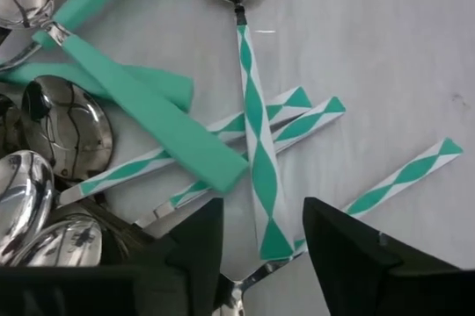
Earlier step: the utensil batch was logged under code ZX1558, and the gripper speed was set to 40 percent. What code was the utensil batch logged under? ZX1558
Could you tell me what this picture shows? A dark gripper is positioned over a pale surface scattered with metal utensils, some with green-and-white diamond-patterned handles and others with plain green ones.
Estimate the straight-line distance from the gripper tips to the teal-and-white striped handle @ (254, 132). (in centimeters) 4.0
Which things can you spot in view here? There are shiny metal spoons, green-and-white patterned handles, plain green handles, a pale surface and two dark gripper fingers.
